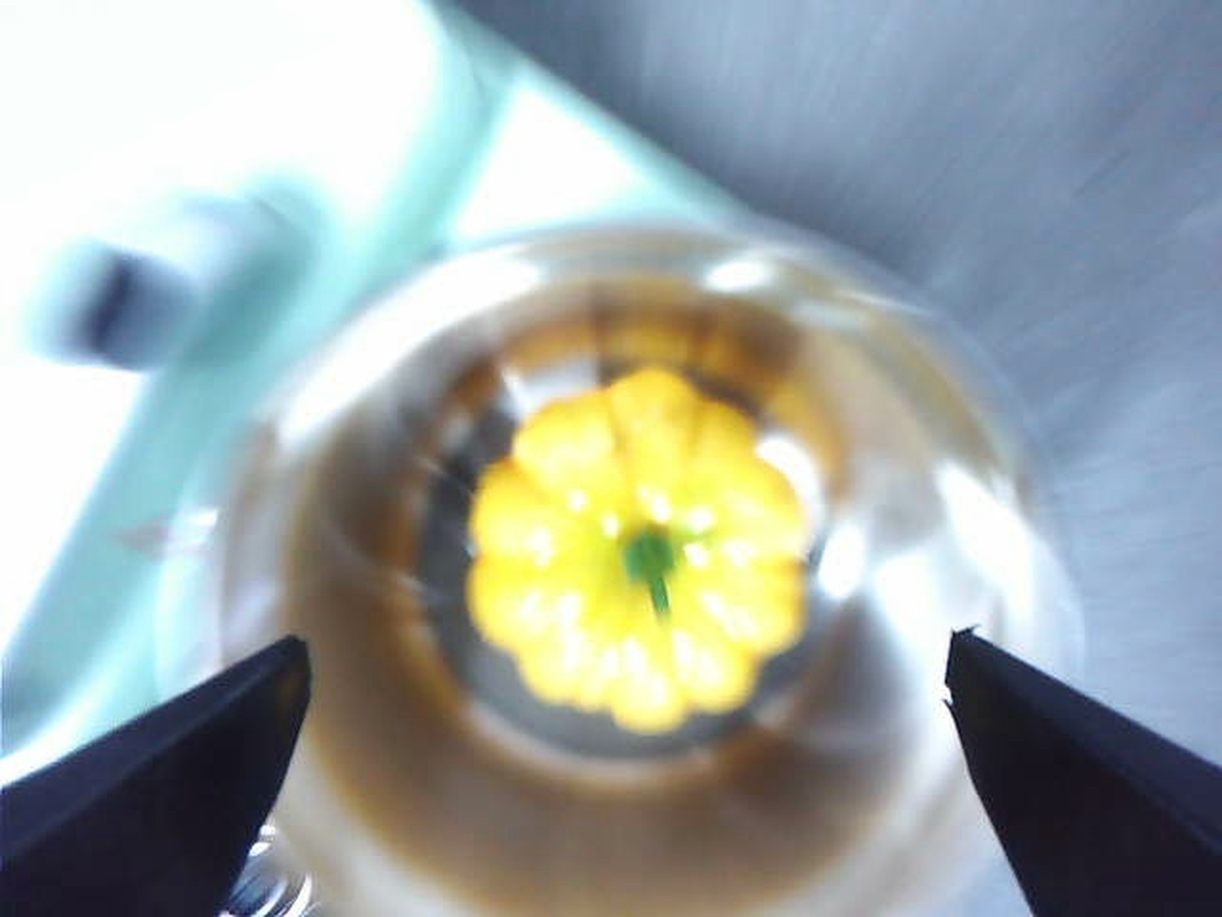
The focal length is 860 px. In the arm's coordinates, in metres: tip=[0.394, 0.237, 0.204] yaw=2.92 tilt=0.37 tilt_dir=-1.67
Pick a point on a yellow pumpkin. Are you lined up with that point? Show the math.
Yellow pumpkin: pixel (642, 554)
Going straight down, the gripper lands at: (642, 588)
Offset right in the picture ≈ 0.000 m
Offset up in the picture ≈ 0.008 m
Picture right, in the arm's axes = (cos(yaw), sin(yaw)) = (cos(2.92), sin(2.92)) = (-0.976, 0.220)
Picture up, in the arm's axes = (-sin(yaw), cos(yaw)) = (-0.220, -0.976)
Move = offset right × picture right + offset up × picture up = 0.000 × (-0.976, 0.220) + 0.008 × (-0.220, -0.976) = (-0.002, -0.008) m
Goal = tip + move = (0.394, 0.237) + (-0.002, -0.008) = (0.392, 0.229) m
Length of the move = √((-0.002)² + (-0.008)²) = 0.008 m
Lined up (within 0.02 m)? 0.008 < 0.02, so yes
